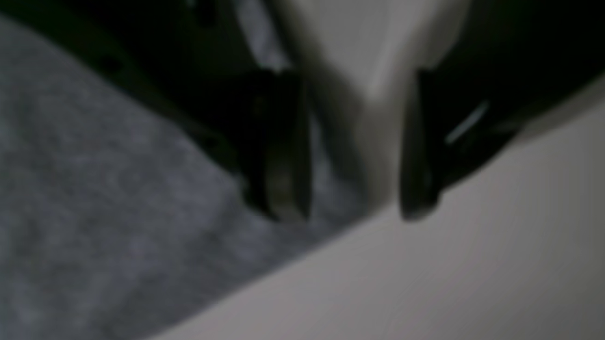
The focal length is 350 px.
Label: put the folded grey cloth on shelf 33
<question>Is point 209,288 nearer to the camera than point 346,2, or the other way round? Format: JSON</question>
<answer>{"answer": "point 346,2"}</answer>
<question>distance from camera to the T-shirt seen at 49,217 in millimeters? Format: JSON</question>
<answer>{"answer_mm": 160}</answer>
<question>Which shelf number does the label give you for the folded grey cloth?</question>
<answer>Shelf 33</answer>
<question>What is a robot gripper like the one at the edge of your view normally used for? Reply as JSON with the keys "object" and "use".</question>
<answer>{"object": "robot gripper", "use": "grasping, holding and moving things"}</answer>
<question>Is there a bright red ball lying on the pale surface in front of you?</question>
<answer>No, there's no red ball on it.</answer>
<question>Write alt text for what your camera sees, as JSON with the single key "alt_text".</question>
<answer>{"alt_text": "Blurry close-up of dark gripper fingers over grey fabric on a pale surface"}</answer>
